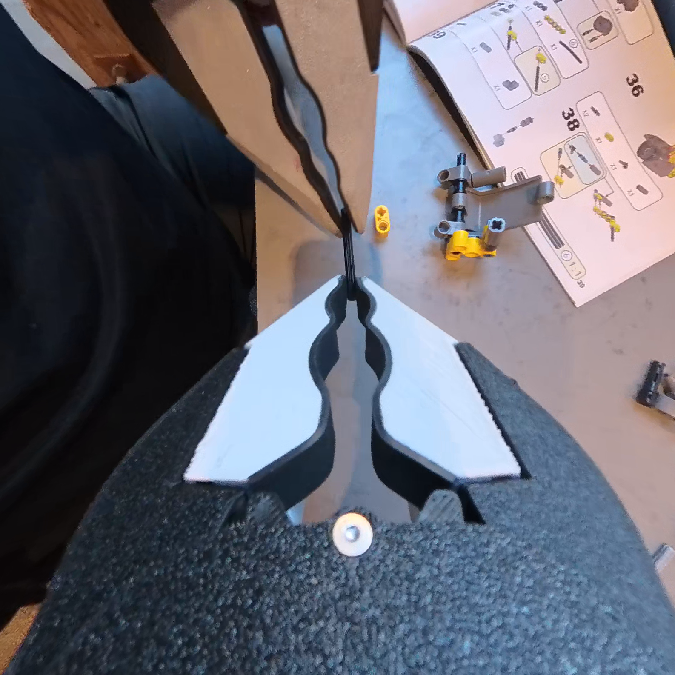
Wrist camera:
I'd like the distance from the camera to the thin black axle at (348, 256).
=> About 15.1 cm
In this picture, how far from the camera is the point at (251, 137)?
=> About 12.9 cm
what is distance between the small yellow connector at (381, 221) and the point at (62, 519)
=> About 26.6 cm
